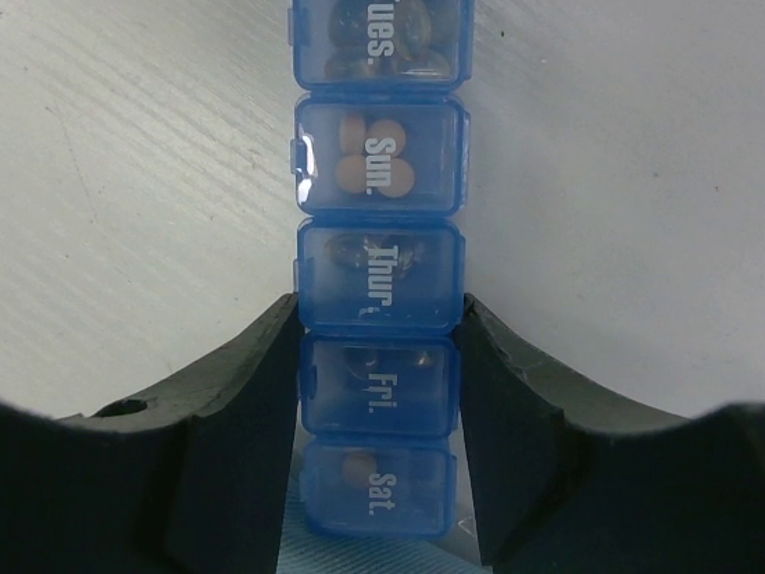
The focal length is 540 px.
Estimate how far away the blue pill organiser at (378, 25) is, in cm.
11.9
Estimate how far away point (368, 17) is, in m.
0.118
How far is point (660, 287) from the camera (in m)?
0.147
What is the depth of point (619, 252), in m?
0.145
